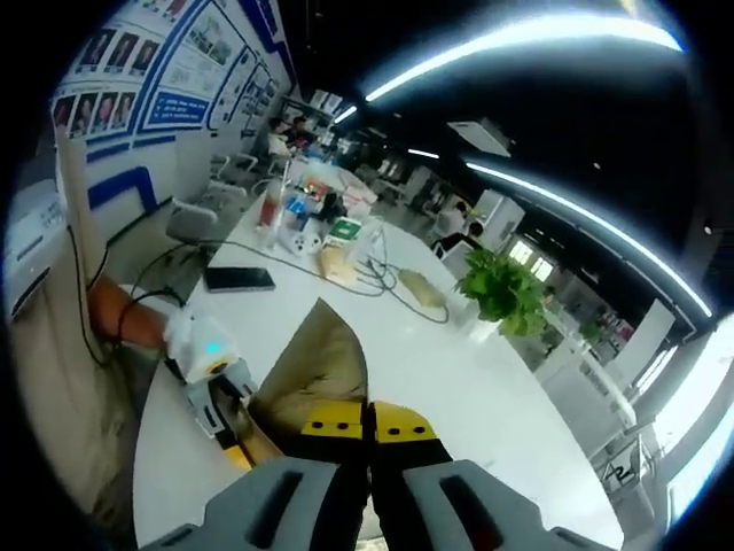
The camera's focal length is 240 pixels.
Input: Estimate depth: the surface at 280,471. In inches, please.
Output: Looks like 1.9 in.
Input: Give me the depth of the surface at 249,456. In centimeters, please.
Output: 19.6 cm from the camera.
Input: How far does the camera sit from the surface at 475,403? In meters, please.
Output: The depth is 0.535 m.
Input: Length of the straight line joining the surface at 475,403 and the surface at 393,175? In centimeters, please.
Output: Roughly 598.4 cm.
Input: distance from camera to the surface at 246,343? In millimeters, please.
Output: Depth: 364 mm.
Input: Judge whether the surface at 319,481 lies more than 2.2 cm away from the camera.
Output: yep
